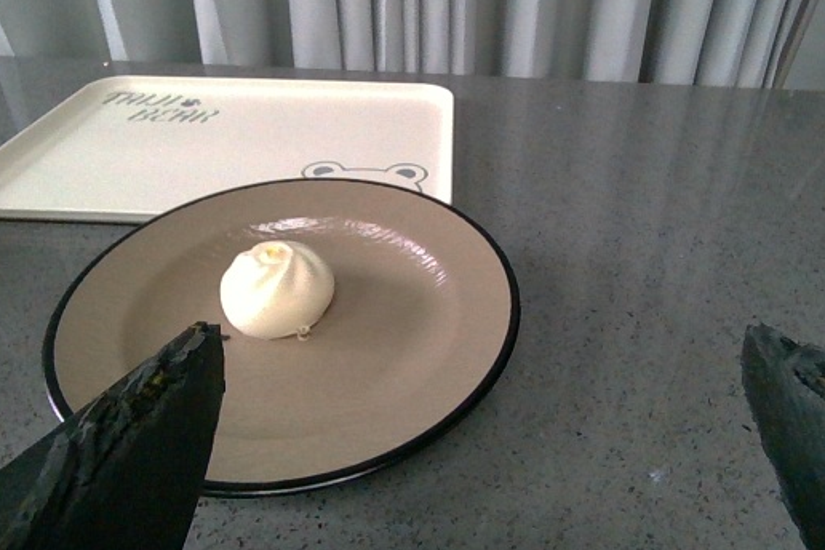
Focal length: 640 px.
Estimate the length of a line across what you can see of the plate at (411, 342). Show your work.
Real size ≈ 20.7 cm
Edges: (47, 376), (517, 297)
Apparent size = √((517 - 47)² + (376 - 297)²) = 477 px
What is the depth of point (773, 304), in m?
0.379
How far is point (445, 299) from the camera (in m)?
0.328
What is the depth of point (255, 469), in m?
0.230
